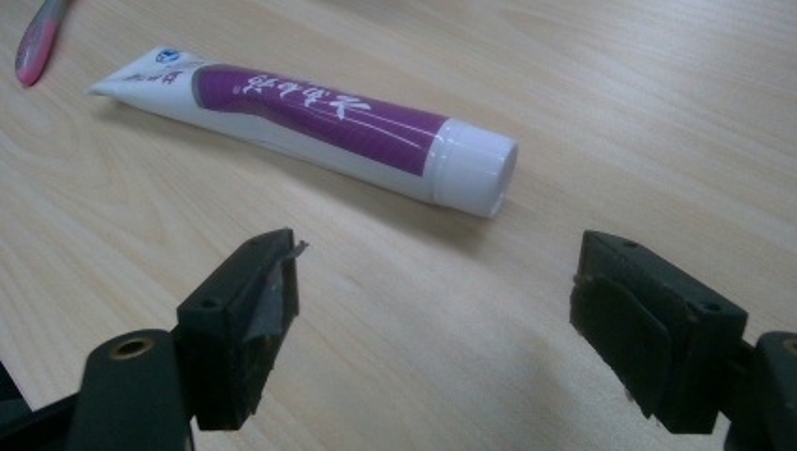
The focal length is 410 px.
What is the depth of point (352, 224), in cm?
15.6
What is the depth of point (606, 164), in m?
0.160
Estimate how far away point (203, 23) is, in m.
0.234
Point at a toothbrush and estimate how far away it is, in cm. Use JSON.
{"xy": [34, 49], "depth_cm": 22.4}
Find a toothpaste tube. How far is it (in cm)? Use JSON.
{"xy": [408, 149], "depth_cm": 13.0}
